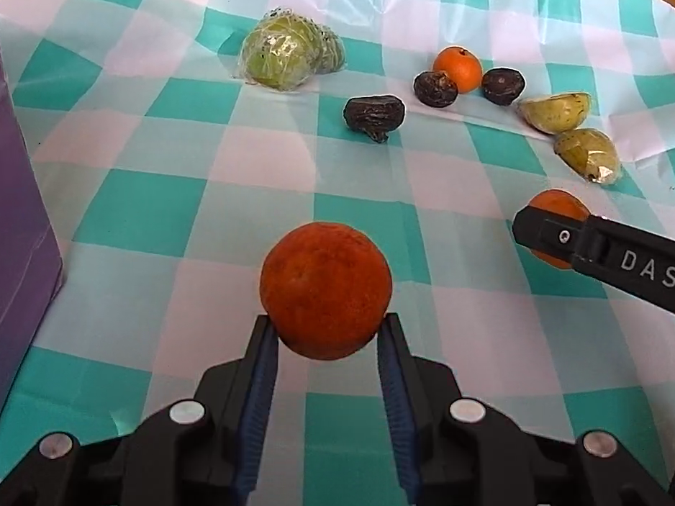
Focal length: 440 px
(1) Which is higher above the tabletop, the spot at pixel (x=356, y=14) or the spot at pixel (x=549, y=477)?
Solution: spot at pixel (x=549, y=477)
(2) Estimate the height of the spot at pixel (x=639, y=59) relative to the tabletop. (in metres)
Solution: 0.080
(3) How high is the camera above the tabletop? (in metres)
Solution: 0.150
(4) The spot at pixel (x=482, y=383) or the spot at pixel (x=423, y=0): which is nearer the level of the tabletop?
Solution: spot at pixel (x=482, y=383)
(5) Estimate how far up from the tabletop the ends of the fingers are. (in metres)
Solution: 0.038
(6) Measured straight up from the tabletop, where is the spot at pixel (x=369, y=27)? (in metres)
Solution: 0.020
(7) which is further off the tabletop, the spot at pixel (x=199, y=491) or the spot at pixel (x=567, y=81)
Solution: spot at pixel (x=199, y=491)
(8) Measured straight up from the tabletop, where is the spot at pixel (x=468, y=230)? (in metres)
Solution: 0.000
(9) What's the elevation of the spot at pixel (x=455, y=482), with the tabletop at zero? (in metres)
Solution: 0.081
